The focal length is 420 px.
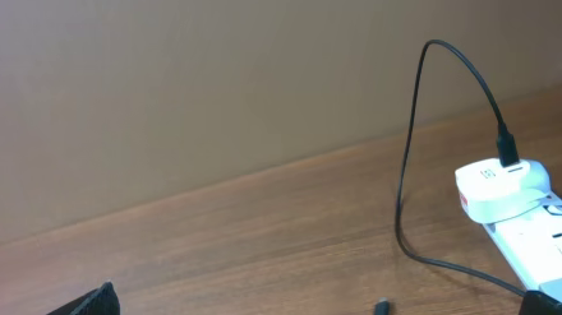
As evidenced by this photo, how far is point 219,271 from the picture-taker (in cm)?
45.5

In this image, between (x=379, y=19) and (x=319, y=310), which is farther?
(x=379, y=19)

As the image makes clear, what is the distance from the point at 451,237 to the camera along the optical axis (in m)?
0.36

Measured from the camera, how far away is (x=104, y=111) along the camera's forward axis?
0.65 meters

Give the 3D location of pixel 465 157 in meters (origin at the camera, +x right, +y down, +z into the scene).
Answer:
(0.219, 0.000, 0.474)

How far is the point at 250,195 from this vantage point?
589 millimetres

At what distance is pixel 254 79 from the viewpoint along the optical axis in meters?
0.60

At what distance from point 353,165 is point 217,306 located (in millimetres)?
261

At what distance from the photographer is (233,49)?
0.58 meters

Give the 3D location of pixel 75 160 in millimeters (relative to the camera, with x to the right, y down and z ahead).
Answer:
(-324, 4, 688)

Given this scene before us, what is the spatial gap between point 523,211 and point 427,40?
311mm

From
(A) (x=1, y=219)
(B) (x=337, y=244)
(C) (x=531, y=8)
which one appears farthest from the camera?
(A) (x=1, y=219)

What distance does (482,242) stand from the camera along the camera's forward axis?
34.4 cm

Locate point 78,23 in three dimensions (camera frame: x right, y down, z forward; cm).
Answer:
(-27.5, -18.4, 59.1)

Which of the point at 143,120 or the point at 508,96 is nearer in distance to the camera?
the point at 508,96

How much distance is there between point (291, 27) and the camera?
56.3 cm

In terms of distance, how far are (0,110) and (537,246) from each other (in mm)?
730

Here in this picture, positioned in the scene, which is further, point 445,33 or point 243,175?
point 243,175

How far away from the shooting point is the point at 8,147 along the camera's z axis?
691 millimetres

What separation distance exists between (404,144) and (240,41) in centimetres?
26.7

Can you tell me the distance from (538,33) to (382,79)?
21.7 centimetres

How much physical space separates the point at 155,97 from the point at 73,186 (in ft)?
0.74

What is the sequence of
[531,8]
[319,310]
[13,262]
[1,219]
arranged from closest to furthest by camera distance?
[319,310] < [531,8] < [13,262] < [1,219]
